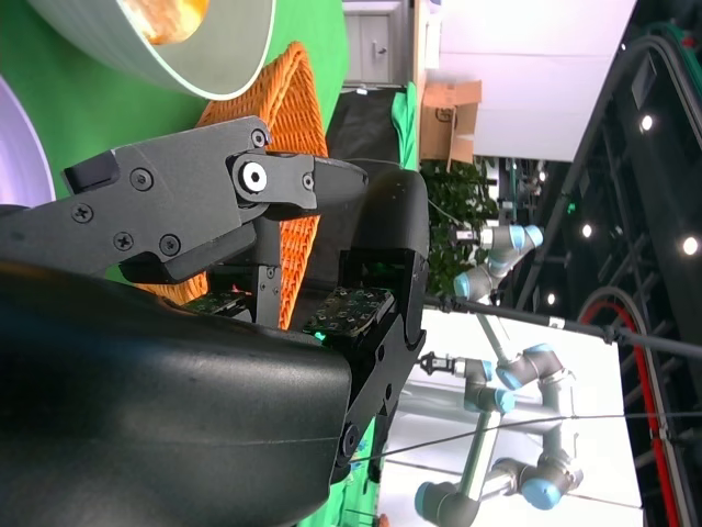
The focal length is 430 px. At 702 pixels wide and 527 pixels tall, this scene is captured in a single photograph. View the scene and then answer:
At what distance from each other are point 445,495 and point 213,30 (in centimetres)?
138.6

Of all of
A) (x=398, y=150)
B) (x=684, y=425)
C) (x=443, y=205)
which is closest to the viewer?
(x=398, y=150)

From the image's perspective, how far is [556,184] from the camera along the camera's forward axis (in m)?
5.072

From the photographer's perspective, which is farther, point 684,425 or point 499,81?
point 684,425

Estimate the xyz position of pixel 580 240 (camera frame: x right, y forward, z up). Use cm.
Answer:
(271.2, 511.2, 25.6)

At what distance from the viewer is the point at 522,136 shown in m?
2.613

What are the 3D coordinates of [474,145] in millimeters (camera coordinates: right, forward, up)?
(767, 2754, 755)

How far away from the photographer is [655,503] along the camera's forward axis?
3365 millimetres

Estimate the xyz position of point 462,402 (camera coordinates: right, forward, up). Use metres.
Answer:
(0.406, 1.623, -0.535)

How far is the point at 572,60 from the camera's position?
2.192 metres

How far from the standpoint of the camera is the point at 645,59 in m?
3.881

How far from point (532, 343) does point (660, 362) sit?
7.644ft

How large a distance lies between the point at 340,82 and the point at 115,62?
2.230 feet

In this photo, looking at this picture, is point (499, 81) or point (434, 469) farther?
point (499, 81)

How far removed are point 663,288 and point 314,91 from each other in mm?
4476

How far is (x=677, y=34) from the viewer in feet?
10.913

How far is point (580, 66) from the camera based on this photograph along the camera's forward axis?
7.242ft

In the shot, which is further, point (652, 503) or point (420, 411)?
point (652, 503)

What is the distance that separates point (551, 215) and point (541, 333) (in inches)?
138.65

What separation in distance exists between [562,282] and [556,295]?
0.191 meters

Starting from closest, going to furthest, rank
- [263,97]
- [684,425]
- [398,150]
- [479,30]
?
1. [263,97]
2. [398,150]
3. [479,30]
4. [684,425]

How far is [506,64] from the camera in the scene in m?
2.283

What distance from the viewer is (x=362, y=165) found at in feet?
3.926
